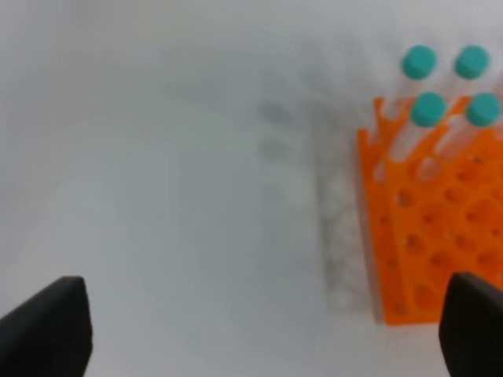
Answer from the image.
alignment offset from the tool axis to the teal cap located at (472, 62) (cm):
right 13.4, then up 3.1
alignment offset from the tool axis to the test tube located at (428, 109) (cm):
right 10.3, then up 0.6
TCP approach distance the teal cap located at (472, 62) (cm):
20.8
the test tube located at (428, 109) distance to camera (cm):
29.4
